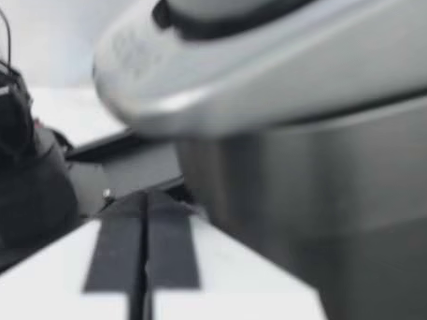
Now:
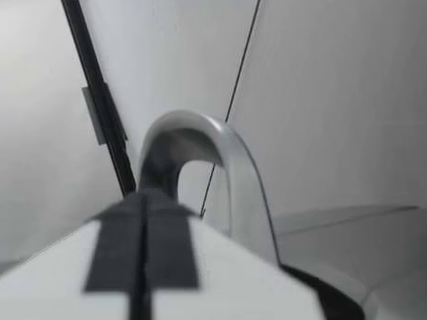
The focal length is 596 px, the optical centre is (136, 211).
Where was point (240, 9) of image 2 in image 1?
out of view
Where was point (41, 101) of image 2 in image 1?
out of view
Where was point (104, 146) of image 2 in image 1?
out of view
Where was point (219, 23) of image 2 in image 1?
out of view
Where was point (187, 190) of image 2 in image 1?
out of view
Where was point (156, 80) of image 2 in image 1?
out of view
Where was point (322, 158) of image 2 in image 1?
out of view
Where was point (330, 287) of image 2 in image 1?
out of view
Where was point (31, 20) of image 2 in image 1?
out of view
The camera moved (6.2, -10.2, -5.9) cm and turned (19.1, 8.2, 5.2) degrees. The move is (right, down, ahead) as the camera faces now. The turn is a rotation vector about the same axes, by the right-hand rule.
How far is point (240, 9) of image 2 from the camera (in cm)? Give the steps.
Same point in image 1: out of view, so can't triangulate
Depth by eye: about 45.3 cm
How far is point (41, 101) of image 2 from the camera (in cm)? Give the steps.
Same point in image 1: out of view, so can't triangulate
Depth by eye: about 79.6 cm
